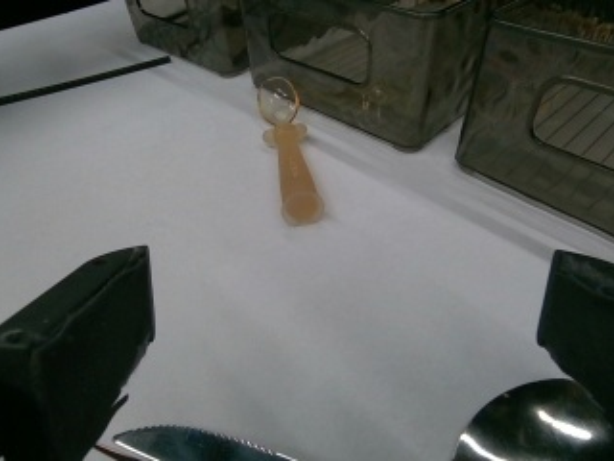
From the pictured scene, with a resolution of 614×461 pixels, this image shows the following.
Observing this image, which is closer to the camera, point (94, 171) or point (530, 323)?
point (530, 323)

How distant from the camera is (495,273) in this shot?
177 mm

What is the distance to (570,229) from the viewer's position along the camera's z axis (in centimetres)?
19.3

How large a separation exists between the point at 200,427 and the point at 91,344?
0.090 metres

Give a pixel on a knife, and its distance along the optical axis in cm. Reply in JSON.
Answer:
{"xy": [194, 442], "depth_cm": 13.3}

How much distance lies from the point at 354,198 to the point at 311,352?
0.090 m

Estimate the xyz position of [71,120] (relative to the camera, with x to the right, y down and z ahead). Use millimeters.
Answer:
(-175, -82, 307)

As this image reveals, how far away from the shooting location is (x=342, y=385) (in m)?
0.147

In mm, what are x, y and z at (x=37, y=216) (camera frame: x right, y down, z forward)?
(-149, -8, 228)

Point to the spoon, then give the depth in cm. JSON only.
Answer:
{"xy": [290, 164], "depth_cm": 22.2}

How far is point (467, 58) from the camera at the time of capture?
233 mm

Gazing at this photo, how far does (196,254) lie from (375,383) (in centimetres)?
10.1

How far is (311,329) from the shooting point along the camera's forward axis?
0.164 metres

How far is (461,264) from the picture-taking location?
18.2 centimetres

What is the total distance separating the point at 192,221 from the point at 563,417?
0.173 metres

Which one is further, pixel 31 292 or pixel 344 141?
pixel 344 141

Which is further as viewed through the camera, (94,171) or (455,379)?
(94,171)

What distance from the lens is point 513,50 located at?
0.176 m

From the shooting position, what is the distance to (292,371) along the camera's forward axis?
5.99 inches
